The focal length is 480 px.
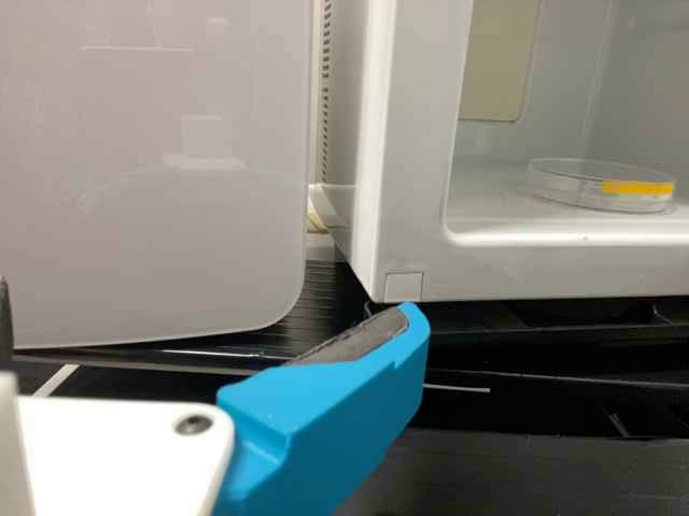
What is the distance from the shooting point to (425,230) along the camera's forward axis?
0.708ft

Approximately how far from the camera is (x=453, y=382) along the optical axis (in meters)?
0.22

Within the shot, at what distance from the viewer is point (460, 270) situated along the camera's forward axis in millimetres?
226

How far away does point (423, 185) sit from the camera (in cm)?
20.9

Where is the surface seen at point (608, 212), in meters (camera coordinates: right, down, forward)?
(0.158, -0.027, 0.291)

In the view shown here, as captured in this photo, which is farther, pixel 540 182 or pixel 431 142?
pixel 540 182

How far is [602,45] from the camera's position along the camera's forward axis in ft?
1.54

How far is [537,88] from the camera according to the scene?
1.572ft

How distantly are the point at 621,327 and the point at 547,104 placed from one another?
1.030ft

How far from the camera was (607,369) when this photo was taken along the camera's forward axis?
23.5cm

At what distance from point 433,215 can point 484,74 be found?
316 millimetres

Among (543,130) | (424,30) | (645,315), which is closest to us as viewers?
(424,30)

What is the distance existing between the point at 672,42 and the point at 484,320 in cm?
34.4

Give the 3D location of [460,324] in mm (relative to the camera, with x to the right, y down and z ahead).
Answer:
(56, 32, 234)

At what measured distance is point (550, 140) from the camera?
49.7 centimetres

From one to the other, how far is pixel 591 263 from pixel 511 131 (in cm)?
28.9

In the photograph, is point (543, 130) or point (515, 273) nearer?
point (515, 273)

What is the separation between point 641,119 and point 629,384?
0.31m

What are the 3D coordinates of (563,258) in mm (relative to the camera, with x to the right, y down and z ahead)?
(106, 1, 235)

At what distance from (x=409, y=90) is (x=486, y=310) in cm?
11.6

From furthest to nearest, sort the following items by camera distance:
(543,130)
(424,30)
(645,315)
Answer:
(543,130) > (645,315) > (424,30)

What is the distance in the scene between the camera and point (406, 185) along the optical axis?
0.21 m
